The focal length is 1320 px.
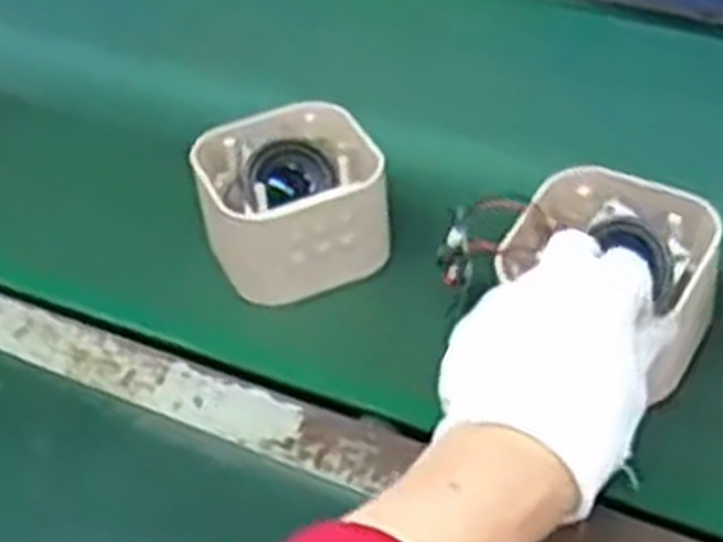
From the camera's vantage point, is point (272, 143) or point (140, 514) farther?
point (272, 143)

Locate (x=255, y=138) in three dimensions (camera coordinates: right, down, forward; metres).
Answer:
(-0.056, -0.070, 0.694)

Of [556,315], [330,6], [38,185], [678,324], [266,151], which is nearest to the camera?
[556,315]

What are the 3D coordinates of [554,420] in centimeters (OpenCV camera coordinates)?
(7.1, 5.5, 48.6)

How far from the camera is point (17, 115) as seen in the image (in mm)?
857

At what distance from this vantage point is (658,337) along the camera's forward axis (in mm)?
546

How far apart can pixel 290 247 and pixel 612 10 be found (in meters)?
0.353

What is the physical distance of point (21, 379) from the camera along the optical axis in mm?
634

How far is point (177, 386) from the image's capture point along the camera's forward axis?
62.7cm

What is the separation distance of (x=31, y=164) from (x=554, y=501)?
0.519m

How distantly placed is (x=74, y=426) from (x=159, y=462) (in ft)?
0.157

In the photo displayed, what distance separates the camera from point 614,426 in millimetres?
487

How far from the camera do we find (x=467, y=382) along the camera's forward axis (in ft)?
1.685

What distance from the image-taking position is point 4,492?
1.919 feet

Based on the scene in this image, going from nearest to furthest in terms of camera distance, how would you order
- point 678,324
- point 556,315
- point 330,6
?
1. point 556,315
2. point 678,324
3. point 330,6

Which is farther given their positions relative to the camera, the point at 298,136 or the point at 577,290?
the point at 298,136

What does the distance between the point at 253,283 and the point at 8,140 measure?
269 millimetres

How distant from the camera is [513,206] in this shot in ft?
2.072

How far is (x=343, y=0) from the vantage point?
0.958m

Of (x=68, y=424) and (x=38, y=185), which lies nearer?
(x=68, y=424)

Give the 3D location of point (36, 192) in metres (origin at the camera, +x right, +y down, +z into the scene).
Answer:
(-0.214, -0.052, 0.876)

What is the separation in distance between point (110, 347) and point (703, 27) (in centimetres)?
46.2

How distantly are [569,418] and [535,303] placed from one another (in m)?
0.051
